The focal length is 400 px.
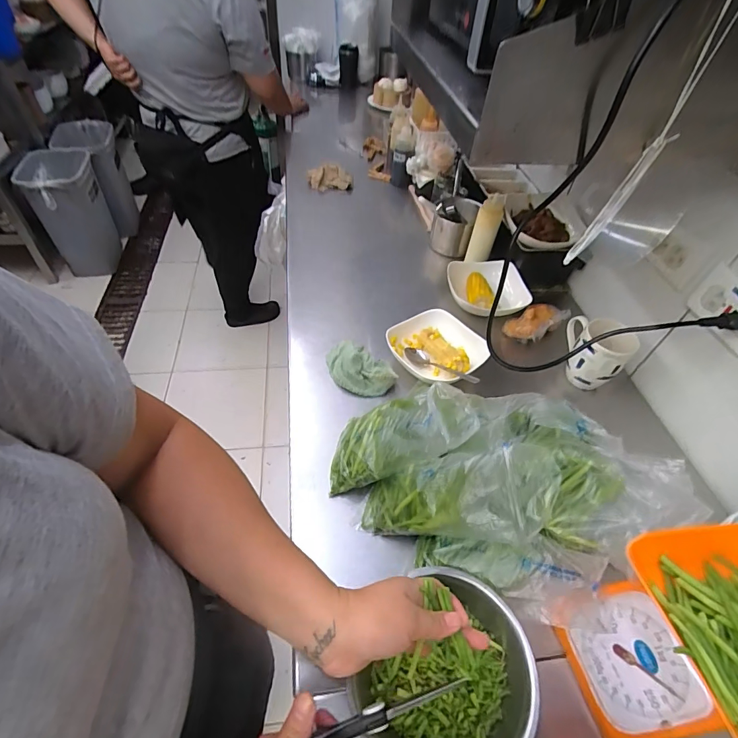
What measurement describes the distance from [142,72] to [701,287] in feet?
4.45

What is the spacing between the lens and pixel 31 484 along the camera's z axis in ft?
0.59

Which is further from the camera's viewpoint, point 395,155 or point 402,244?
point 402,244

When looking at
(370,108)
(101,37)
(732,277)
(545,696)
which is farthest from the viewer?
(370,108)

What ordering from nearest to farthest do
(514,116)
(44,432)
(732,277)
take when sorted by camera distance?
(44,432)
(514,116)
(732,277)

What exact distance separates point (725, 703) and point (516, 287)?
0.64 m

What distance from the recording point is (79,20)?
40.03 inches

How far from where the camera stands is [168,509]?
311 millimetres

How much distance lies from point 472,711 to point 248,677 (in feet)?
0.70

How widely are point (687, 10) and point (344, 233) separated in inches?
44.48

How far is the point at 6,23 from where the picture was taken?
1459mm

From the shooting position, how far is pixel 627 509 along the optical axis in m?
0.44

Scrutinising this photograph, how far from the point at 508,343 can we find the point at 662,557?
0.46m

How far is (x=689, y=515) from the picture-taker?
384 millimetres

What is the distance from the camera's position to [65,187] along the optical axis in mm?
1663

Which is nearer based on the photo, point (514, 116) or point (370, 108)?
point (514, 116)

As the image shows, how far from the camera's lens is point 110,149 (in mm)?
2036

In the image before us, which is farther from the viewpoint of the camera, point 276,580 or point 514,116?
point 514,116

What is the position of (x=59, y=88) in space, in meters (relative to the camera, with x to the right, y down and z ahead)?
(-1.566, -1.416, 2.026)

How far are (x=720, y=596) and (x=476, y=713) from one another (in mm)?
237

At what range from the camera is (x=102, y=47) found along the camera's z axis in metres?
1.06

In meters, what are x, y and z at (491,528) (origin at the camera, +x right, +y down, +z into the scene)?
(0.127, 0.166, 0.421)

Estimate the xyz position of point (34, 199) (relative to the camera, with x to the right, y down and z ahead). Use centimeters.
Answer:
(-136.8, -69.0, 162.9)
